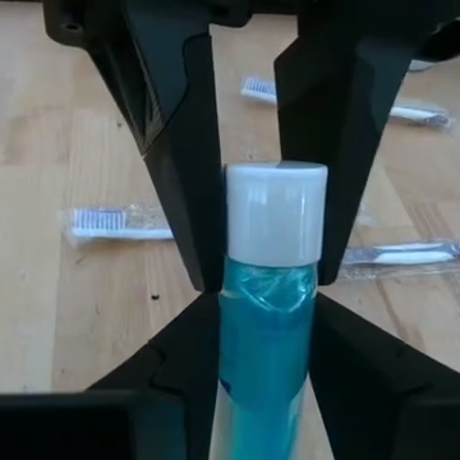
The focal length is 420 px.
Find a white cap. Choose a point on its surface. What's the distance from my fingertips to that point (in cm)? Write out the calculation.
Where the fingertips would meet: at (260, 306), depth ≈ 11.0 cm
White cap: at (276, 191), depth ≈ 8.0 cm
Ahead = object depth − fingertip depth = 8.0 − 11.0 = -3.0 cm
Right of the fingertips ≈ 0.0 cm
Down from the fingertips ≈ -2.7 cm
Straight-line distance = √(ahead² + right² + down²) = √((-3.0)² + 0.0² + (-2.7)²) = 4.0 cm
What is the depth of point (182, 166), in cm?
8.2
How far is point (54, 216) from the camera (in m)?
0.25
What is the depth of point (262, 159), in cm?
30.8
